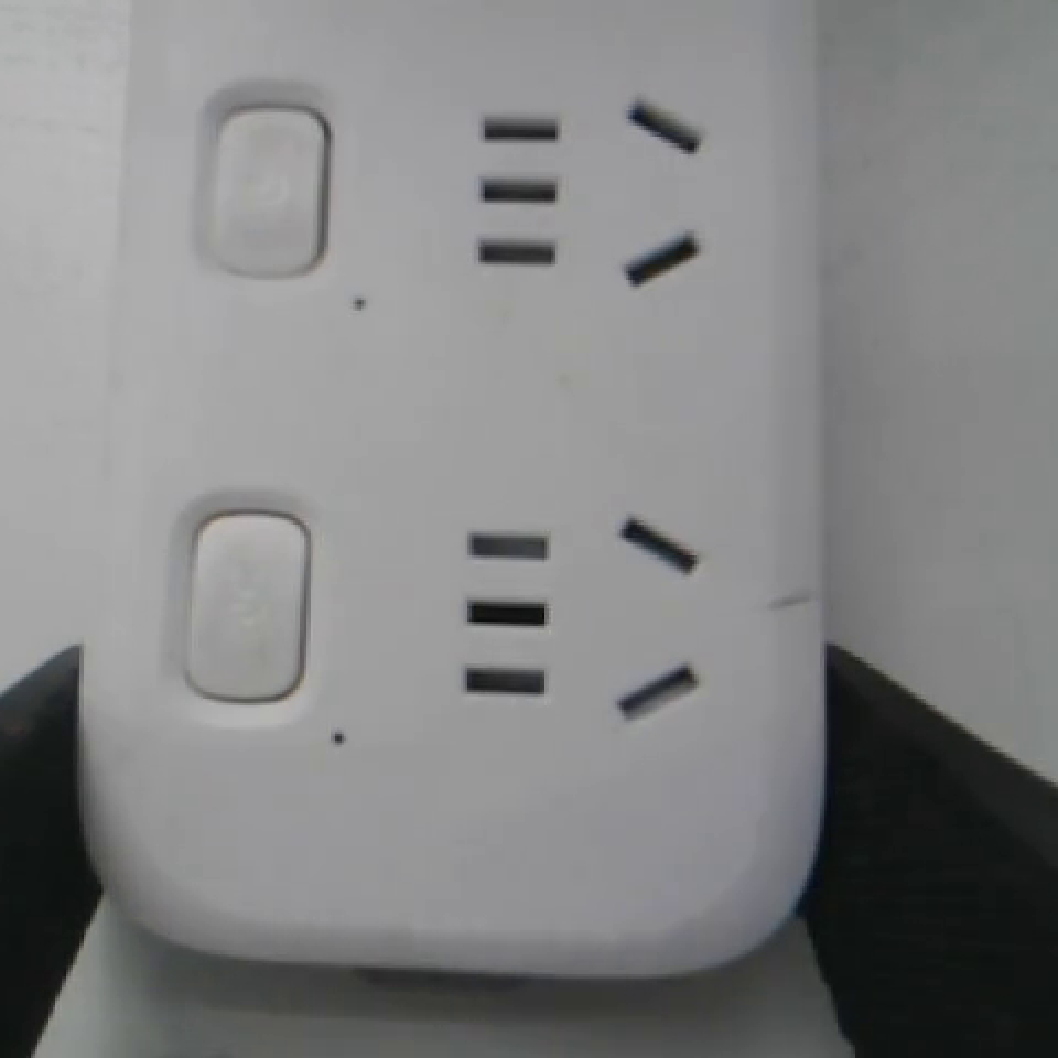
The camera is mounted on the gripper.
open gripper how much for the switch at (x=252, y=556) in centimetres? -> about 1.0 cm
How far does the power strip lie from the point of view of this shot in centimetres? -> about 9.6 cm
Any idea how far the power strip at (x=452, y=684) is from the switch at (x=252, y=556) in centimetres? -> about 2.2 cm
